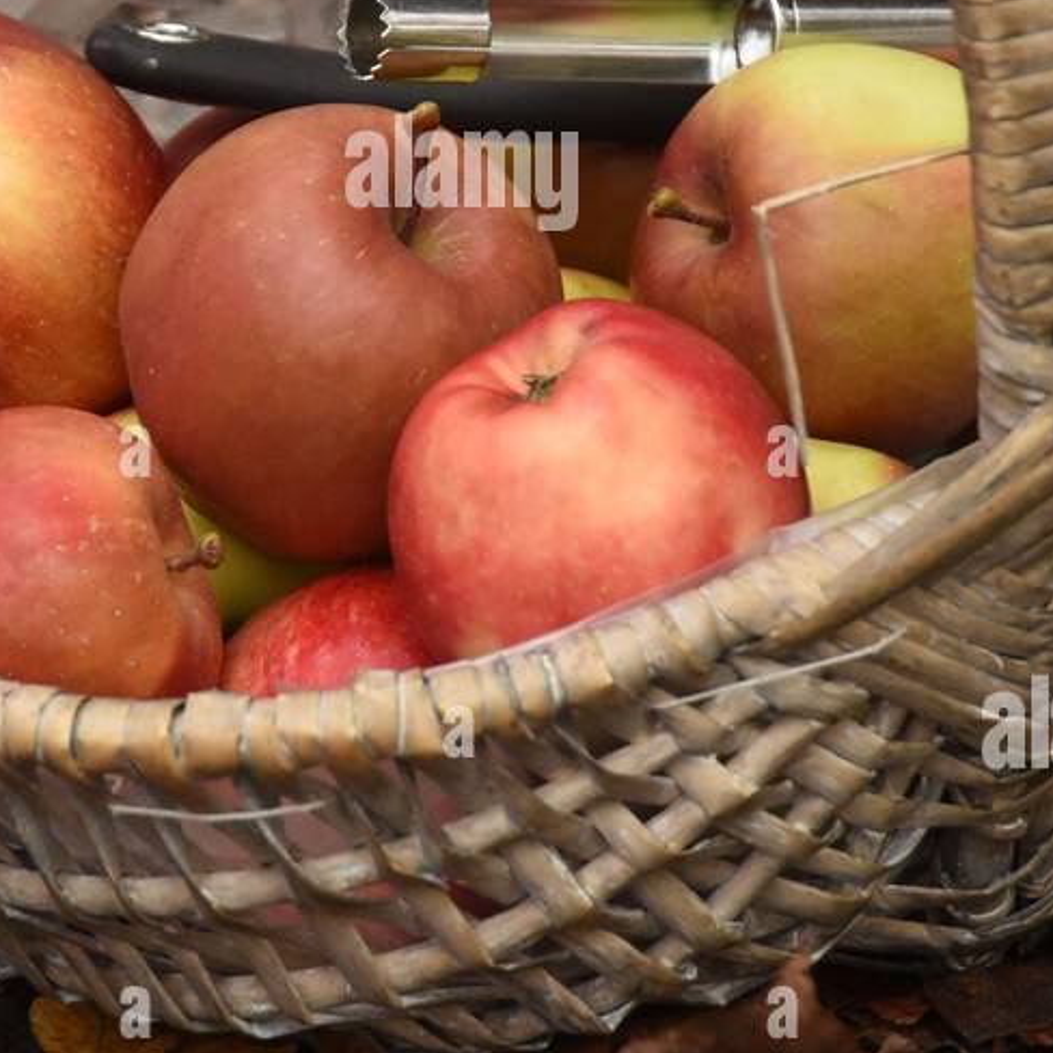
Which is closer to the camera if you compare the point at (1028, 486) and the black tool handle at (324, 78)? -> The point at (1028, 486)
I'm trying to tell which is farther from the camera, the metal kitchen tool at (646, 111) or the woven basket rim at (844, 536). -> The metal kitchen tool
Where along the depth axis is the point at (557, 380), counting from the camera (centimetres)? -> Roughly 63.6 centimetres
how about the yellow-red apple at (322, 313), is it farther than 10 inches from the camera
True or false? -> True
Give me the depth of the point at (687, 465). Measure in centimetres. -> Roughly 62.8 centimetres
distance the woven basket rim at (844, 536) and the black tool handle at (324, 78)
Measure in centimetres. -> Roughly 15.1 centimetres
